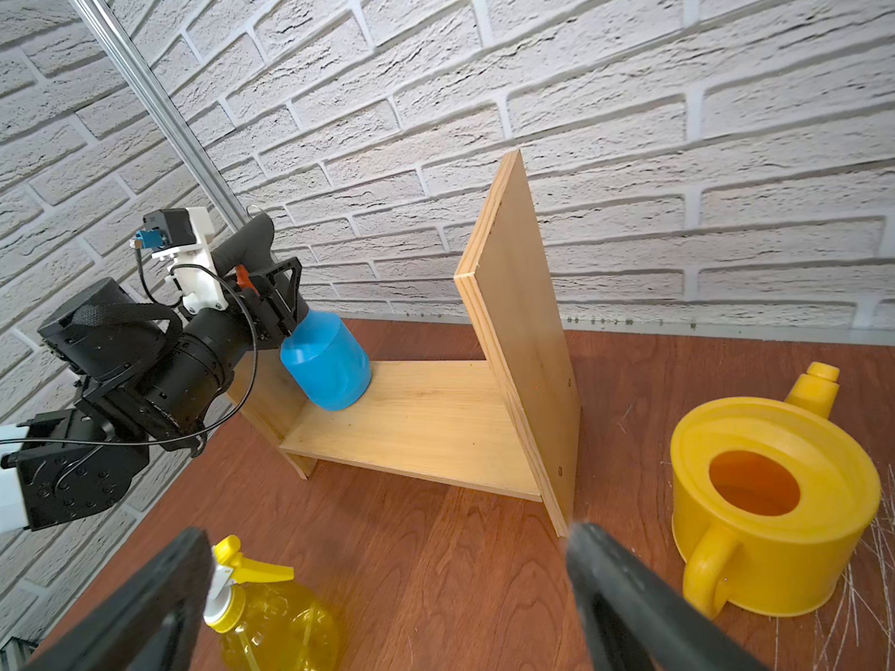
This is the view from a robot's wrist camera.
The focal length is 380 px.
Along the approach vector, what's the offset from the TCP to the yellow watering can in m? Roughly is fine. about 0.12 m
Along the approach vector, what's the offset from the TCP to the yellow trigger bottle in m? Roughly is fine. about 0.13 m
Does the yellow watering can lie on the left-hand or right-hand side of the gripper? right
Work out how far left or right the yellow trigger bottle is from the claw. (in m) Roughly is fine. 0.11 m to the left
